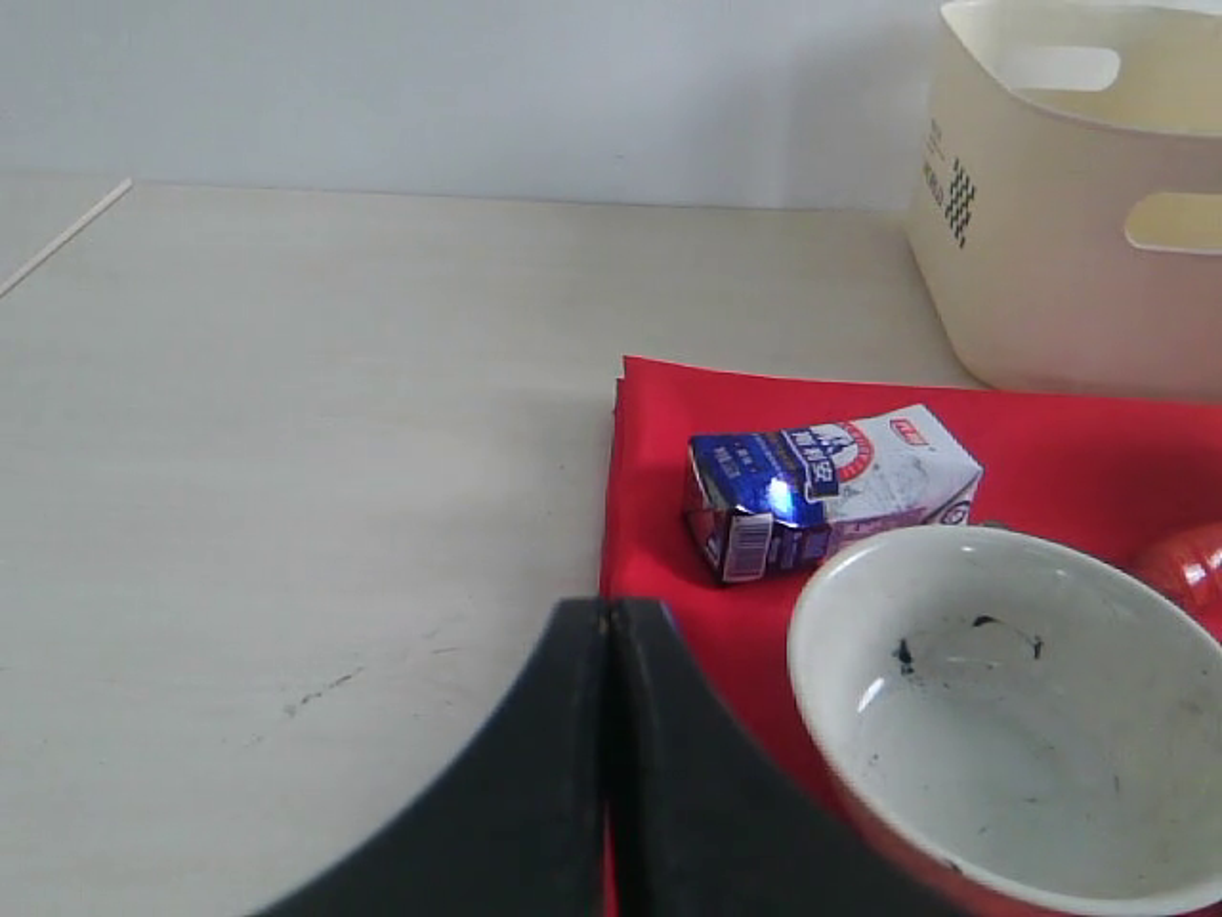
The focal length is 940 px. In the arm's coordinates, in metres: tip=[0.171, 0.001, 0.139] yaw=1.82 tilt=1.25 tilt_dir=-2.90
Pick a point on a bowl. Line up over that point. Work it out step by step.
Bowl: pixel (1012, 709)
Going straight down, the gripper lands: below the image
Error right in the image ≈ 0.132 m
Error up in the image ≈ 0.107 m
Image right, in the arm's axes = (cos(yaw), sin(yaw)) = (cos(1.82), sin(1.82)) = (-0.247, 0.969)
Image up, in the arm's axes = (-sin(yaw), cos(yaw)) = (-0.969, -0.247)
Move = error right × image right + error up × image up = 0.132 × (-0.247, 0.969) + 0.107 × (-0.969, -0.247) = (-0.136, 0.101) m
New position = tip + move = (0.171, 0.001) + (-0.136, 0.101) = (0.035, 0.102) m
Distance to move = √((-0.136)² + 0.101²) = 0.169 m
Lined up before the move (within 0.02 m)? 0.169 ≥ 0.02, so no
